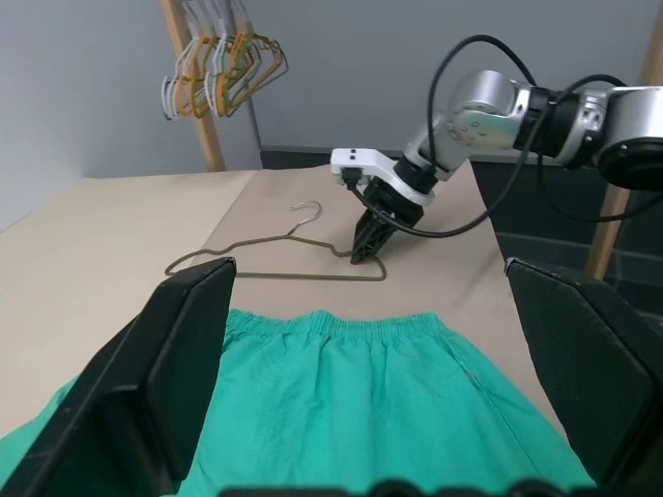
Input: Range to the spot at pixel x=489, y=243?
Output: 471 millimetres
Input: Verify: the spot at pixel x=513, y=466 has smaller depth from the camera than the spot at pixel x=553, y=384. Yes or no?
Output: no
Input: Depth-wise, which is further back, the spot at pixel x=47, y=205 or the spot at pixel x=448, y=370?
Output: the spot at pixel x=47, y=205
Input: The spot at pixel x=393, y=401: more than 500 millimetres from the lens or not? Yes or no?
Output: no
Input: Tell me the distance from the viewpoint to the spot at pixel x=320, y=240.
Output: 528 millimetres
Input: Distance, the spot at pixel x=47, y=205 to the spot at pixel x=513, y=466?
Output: 854 millimetres
